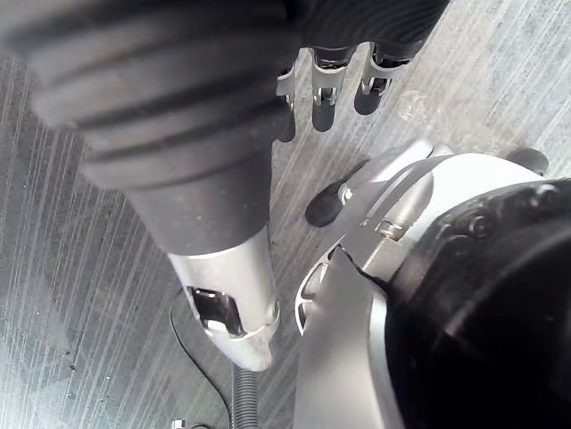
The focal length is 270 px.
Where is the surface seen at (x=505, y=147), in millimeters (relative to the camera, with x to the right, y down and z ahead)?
(435, -149, 520)

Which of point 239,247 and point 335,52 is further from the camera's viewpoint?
point 335,52

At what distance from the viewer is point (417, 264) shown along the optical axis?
10.7cm

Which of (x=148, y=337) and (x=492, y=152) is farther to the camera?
(x=148, y=337)

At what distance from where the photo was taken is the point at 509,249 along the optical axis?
128 millimetres

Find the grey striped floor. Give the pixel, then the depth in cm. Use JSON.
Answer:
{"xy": [81, 296], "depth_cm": 75.3}

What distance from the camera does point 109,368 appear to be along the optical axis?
80.8 cm

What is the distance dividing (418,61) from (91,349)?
42.97 inches

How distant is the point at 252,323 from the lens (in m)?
0.076

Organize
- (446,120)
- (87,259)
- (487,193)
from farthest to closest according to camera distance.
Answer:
(87,259), (446,120), (487,193)

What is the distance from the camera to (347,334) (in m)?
0.087

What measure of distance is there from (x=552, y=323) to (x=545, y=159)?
60.9 cm

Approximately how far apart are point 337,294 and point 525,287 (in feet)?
0.200

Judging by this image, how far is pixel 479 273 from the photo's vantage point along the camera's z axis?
0.100 m

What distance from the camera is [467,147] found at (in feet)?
1.729

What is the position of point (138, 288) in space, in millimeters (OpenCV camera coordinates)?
(-370, 166, 715)

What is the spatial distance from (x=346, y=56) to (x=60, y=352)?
109.3cm

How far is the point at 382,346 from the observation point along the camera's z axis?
0.078 meters
